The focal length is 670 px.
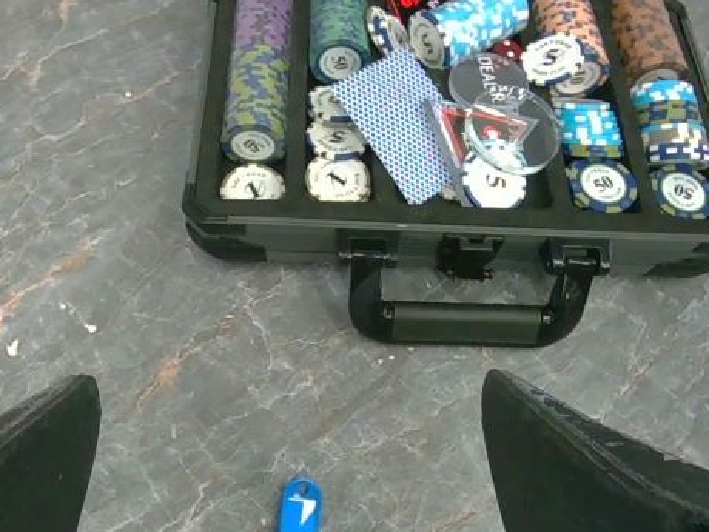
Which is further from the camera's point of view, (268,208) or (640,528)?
(268,208)

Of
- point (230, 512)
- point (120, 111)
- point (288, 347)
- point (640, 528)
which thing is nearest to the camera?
point (640, 528)

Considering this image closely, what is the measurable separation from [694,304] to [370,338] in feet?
0.694

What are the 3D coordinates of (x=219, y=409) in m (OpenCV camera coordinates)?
(-0.079, 0.084, 0.380)

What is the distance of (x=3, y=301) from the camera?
398 mm

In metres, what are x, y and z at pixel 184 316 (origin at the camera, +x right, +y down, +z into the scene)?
(-0.106, 0.032, 0.406)

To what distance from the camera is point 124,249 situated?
42.4cm

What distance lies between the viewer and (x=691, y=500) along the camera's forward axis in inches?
3.17

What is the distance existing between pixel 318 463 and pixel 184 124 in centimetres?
25.8

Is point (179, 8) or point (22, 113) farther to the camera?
point (179, 8)

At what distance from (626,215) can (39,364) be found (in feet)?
1.168

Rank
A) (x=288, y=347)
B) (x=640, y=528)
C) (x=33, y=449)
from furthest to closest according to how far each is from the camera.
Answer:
(x=288, y=347) → (x=33, y=449) → (x=640, y=528)

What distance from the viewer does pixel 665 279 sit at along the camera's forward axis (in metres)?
0.449

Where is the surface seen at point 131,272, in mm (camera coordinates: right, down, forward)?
(-143, 4, 416)

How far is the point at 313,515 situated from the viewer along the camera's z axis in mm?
352

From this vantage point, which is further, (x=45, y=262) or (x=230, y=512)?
(x=45, y=262)

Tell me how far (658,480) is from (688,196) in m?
0.372

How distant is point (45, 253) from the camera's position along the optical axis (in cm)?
41.7

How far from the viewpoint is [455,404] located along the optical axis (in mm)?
396

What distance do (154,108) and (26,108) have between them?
9.3 centimetres

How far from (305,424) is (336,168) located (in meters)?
0.155

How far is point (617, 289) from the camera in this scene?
1.452ft

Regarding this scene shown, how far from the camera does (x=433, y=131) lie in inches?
16.28
